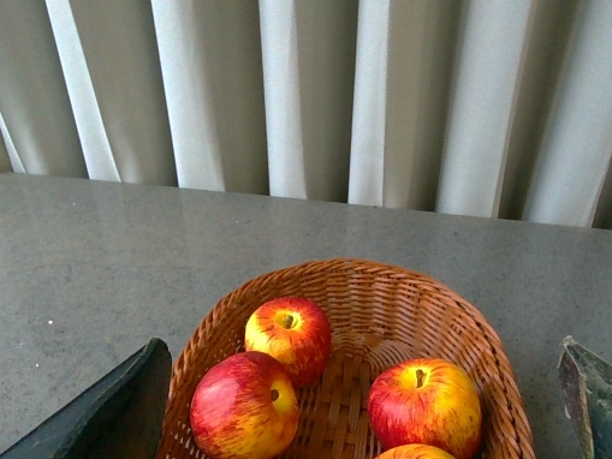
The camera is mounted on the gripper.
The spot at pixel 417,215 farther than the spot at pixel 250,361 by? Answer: 14.9 inches
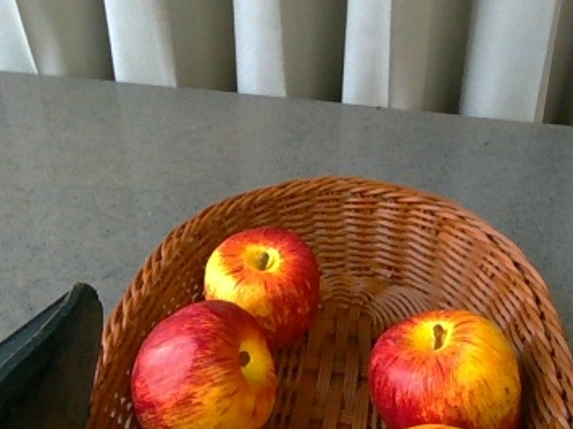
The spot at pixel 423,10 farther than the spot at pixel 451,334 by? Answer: 12.2 inches
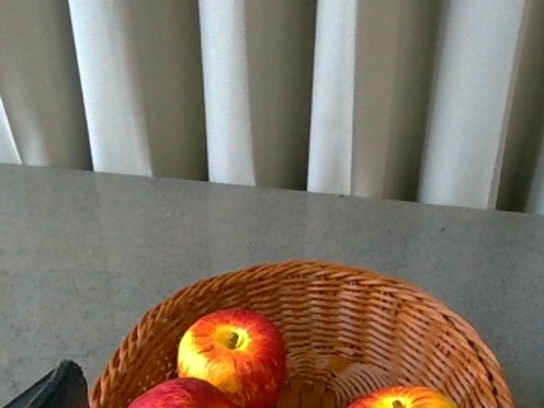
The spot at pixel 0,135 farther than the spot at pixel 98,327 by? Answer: 10.8 inches
